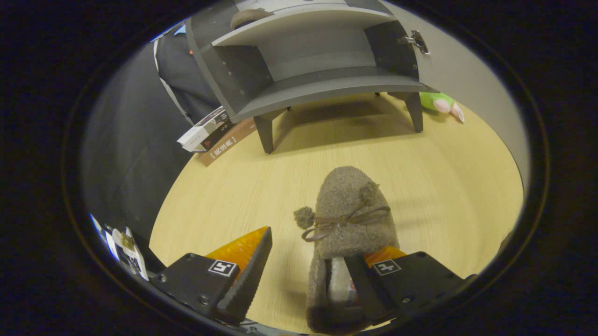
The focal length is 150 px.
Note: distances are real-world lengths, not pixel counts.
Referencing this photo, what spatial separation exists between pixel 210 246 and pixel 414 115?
0.470 meters

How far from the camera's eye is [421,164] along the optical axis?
0.196 meters

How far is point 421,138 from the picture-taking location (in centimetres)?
24.3

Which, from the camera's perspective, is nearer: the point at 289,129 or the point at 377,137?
the point at 377,137

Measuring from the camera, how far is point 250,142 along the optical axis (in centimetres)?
41.5

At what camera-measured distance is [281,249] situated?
0.551 feet

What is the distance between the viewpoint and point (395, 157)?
227mm

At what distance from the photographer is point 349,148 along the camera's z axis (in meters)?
0.281

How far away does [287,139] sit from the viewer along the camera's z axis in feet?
1.202

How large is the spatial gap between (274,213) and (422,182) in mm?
225

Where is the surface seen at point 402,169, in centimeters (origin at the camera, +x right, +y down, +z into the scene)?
(15.4, -0.8, 20.3)

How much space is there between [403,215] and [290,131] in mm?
342

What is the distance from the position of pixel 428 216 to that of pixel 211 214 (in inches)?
13.78

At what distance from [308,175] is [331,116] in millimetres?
237

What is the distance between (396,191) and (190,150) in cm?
48.0

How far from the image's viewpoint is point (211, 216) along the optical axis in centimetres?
24.3

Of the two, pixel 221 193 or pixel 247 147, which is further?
pixel 247 147

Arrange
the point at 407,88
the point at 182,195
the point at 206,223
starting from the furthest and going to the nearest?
1. the point at 182,195
2. the point at 206,223
3. the point at 407,88

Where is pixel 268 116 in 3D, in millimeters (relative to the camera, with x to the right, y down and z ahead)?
(-73, -137, 291)

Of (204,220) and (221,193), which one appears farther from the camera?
(221,193)

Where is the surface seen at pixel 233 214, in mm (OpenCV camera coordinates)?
(-120, 79, 234)

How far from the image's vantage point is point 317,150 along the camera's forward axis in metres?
0.303

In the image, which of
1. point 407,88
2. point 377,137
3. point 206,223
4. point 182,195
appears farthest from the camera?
point 182,195
